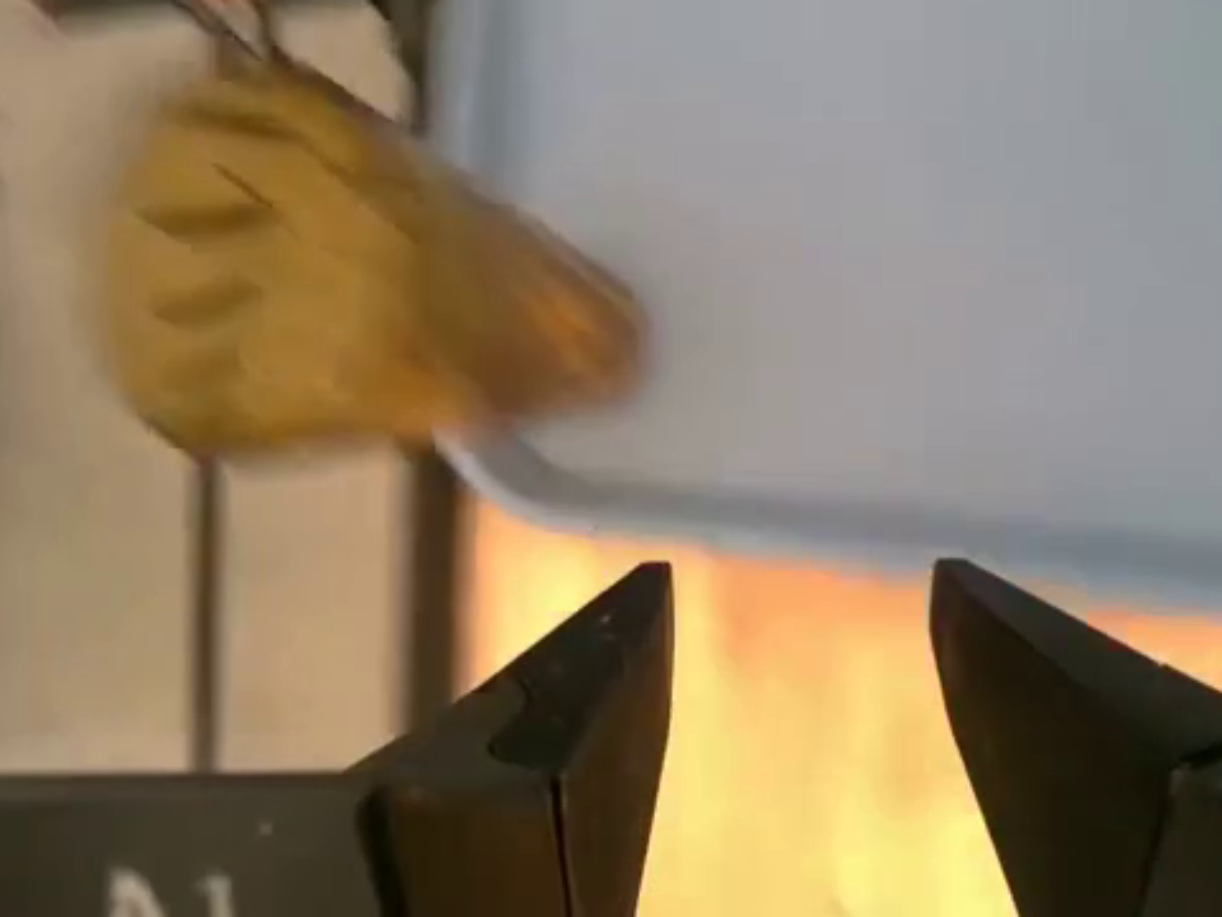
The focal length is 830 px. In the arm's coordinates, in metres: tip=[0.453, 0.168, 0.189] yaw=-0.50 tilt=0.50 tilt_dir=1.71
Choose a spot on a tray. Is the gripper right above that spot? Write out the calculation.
Tray: at (1073, 255)
Where the gripper would land: (923, 545)
Gap right in the image ≈ 0.049 m
Gap up in the image ≈ 0.093 m
Image right, in the arm's axes = (cos(yaw), sin(yaw)) = (cos(-0.50), sin(-0.50)) = (0.878, -0.479)
Image up, in the arm's axes = (-sin(yaw), cos(yaw)) = (0.479, 0.878)
Move = gap right × image right + gap up × image up = 0.049 × (0.878, -0.479) + 0.093 × (0.479, 0.878) = (0.088, 0.058) m
Target = tip + move = (0.453, 0.168) + (0.088, 0.058) = (0.541, 0.226) m
Length of the move = √(0.088² + 0.058²) = 0.105 m
Lined up (within 0.02 m)? 0.105 ≥ 0.02, so no
